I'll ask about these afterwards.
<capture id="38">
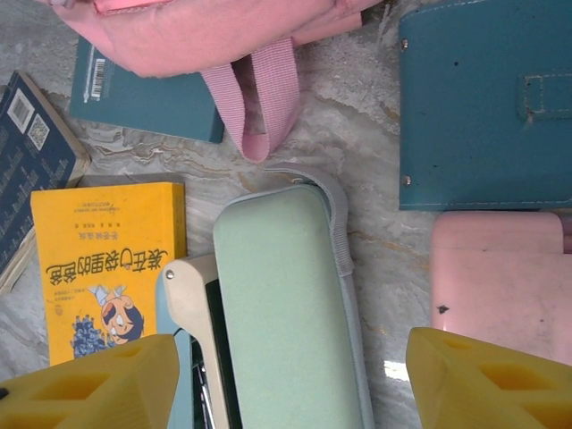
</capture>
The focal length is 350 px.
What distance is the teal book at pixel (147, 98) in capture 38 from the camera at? 25.8 cm
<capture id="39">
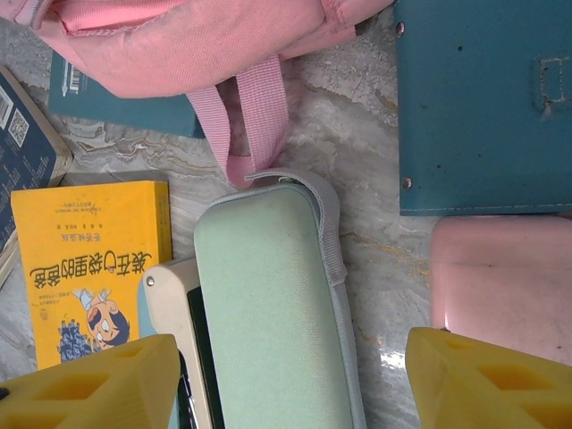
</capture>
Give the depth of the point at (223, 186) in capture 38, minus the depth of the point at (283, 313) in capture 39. 9.0 cm
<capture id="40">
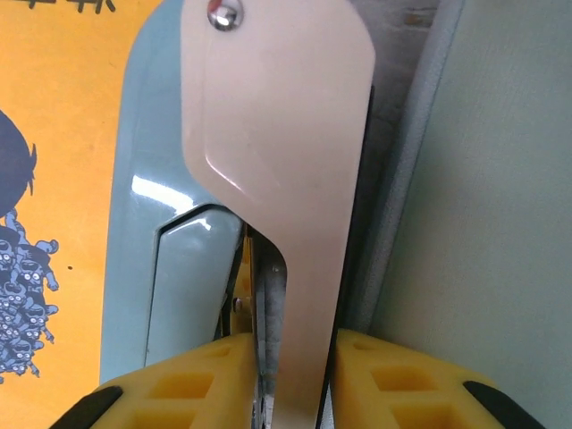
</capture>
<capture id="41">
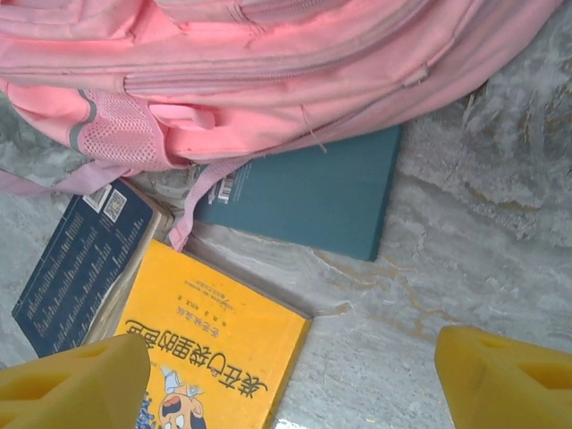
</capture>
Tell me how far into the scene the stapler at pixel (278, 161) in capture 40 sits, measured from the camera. 6.1 cm
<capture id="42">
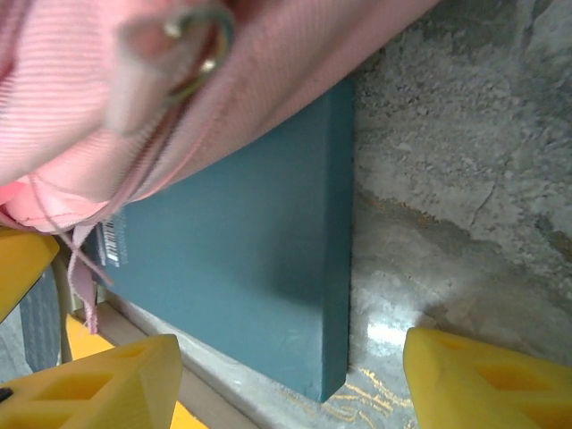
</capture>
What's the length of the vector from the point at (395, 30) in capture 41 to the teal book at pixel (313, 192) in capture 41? 10.7 cm
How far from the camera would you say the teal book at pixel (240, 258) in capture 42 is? 11.0 cm
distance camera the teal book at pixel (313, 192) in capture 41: 23.5 cm
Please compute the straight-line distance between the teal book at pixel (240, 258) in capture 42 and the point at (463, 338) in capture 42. 6.5 cm
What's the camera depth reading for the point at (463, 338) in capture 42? 8.1 cm
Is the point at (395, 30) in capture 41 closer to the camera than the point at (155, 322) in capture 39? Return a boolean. true
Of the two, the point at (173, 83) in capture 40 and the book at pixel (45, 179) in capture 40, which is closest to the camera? the point at (173, 83) in capture 40
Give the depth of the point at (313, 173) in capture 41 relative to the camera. 23.8 cm
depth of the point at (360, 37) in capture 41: 17.2 cm
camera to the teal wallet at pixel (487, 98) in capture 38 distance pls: 16.7 cm
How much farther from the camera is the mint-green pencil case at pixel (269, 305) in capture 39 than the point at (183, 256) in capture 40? 9.0 cm
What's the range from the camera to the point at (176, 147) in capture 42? 7.8 cm
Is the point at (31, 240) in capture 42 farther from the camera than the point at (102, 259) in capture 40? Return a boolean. true
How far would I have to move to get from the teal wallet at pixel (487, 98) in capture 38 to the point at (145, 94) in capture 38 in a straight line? 22.5 cm
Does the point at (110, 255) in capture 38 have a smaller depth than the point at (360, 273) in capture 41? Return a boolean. false
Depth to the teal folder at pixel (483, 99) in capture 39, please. 14.8 cm
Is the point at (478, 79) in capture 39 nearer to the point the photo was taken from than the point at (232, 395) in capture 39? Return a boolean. true
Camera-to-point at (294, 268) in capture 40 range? 6.9 cm
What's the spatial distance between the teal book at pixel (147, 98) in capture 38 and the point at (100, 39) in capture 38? 5.1 cm
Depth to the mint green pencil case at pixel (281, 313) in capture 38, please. 18.0 cm
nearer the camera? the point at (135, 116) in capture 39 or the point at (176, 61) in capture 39 the point at (176, 61) in capture 39
